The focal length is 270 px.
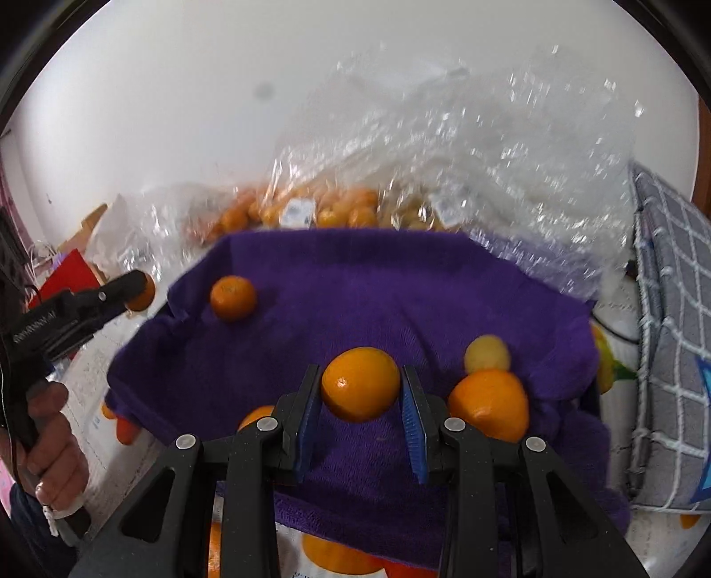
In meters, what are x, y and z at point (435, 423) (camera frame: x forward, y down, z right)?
(0.081, 0.039, 0.024)

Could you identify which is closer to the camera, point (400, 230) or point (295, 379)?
point (295, 379)

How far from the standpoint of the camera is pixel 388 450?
127 millimetres

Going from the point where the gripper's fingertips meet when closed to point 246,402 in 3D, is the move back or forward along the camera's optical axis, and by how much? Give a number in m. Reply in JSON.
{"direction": "forward", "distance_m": 0.032}

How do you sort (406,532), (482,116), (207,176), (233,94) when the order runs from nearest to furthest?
(406,532) < (482,116) < (233,94) < (207,176)

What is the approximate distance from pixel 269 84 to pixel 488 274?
40.1 cm

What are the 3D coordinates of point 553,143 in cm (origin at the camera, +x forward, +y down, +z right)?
(14.7, -12.4, 15.0)

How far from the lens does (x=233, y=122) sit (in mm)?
352

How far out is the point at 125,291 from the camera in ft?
0.435

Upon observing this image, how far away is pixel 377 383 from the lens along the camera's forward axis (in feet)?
0.340

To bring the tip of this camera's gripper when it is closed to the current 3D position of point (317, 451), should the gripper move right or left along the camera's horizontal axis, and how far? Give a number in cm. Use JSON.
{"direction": "left", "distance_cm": 2.5}

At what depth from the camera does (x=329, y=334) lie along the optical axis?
0.635 feet

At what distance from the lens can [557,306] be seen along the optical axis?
14.2 centimetres

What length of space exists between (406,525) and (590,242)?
0.215 meters

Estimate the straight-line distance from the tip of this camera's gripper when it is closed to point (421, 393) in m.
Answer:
0.041

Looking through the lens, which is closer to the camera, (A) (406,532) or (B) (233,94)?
(A) (406,532)

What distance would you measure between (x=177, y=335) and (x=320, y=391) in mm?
177

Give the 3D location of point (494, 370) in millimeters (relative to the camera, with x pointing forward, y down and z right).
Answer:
(110, 30, 60)

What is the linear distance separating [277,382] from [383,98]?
1.038ft

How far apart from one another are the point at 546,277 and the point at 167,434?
25.3 cm

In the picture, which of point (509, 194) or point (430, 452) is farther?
point (509, 194)

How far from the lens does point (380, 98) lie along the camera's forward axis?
25.7 centimetres

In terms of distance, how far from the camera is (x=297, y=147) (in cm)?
31.4

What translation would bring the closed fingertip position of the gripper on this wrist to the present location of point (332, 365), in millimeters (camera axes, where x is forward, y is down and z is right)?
(-18, -11, -13)

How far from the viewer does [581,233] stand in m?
0.152

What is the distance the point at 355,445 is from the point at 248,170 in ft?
1.513

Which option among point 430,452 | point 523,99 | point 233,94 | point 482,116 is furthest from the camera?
point 233,94
